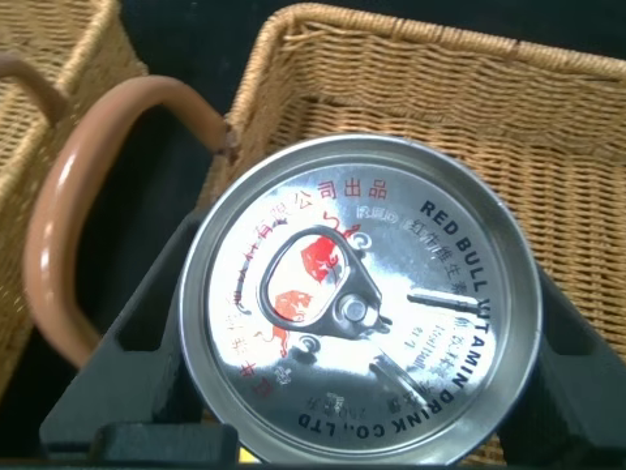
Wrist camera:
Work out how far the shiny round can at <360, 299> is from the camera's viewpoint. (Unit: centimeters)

7.9 cm

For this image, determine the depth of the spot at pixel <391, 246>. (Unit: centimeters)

8.1 cm

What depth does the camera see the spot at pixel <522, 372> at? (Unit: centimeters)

7.5 cm

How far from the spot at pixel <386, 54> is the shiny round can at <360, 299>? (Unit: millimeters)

199 mm

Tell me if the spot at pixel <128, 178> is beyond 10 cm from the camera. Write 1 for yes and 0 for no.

1

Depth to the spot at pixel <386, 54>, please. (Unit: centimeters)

24.0 cm

